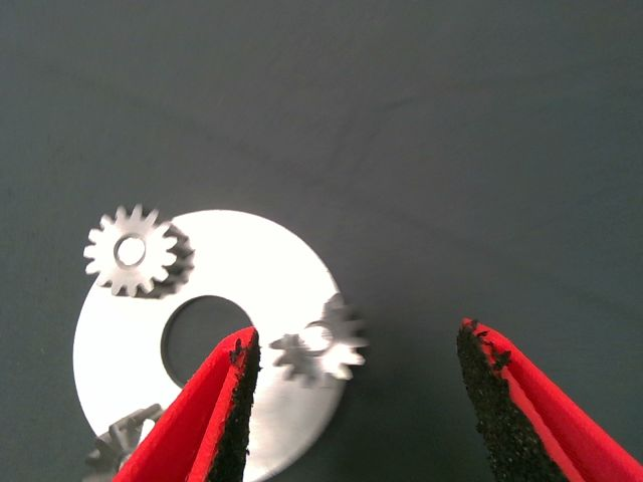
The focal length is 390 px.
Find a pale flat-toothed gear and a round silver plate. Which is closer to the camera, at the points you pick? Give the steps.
Pale flat-toothed gear: pixel (139, 255), depth ~ 17.3 cm
Round silver plate: pixel (251, 261), depth ~ 19.9 cm
Compare the depths: 17.3 < 19.9
Answer: pale flat-toothed gear
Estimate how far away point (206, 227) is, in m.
0.201
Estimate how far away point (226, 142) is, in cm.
21.8
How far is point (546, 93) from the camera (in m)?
0.230
